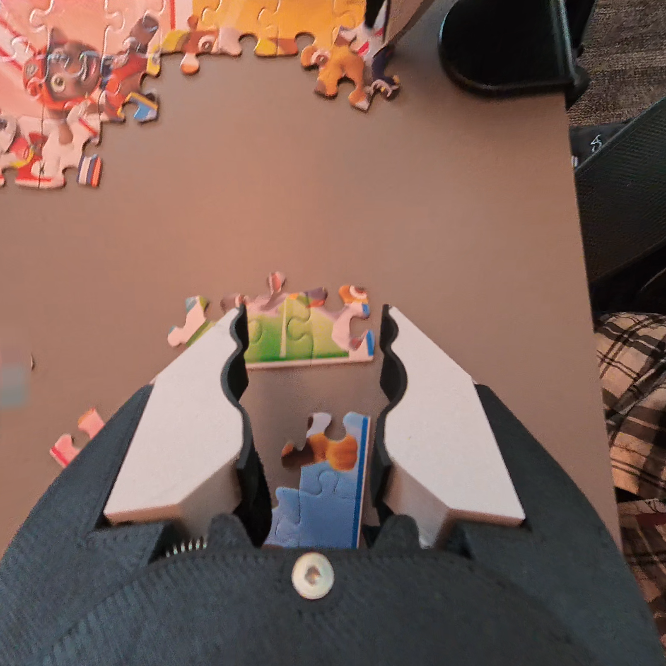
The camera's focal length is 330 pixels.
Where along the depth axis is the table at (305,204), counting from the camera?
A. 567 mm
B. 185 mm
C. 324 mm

B

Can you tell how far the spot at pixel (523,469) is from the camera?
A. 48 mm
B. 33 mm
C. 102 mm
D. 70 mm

D

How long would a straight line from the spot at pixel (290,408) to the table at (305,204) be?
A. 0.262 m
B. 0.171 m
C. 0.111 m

C

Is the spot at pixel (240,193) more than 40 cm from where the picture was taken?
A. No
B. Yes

A

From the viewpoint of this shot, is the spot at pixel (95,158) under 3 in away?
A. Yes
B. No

B

